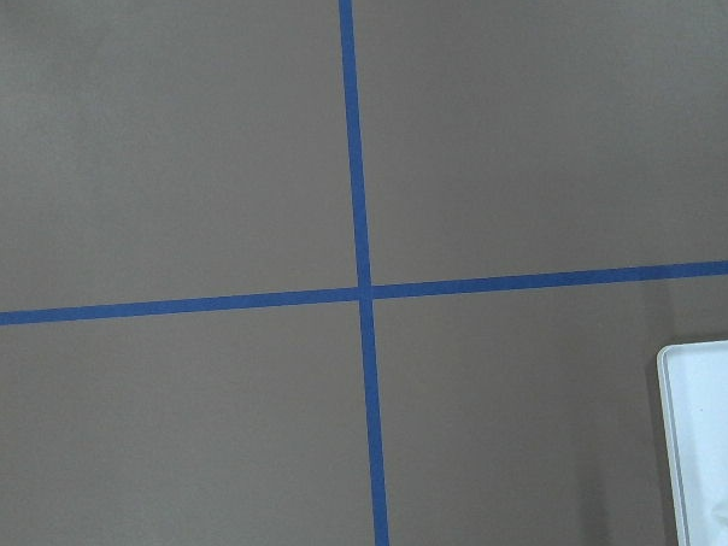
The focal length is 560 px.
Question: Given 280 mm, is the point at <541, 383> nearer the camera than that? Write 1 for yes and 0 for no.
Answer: 0

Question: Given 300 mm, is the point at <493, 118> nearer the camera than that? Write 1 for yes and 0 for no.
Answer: 0

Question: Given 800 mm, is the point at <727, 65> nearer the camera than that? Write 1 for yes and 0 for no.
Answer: 1

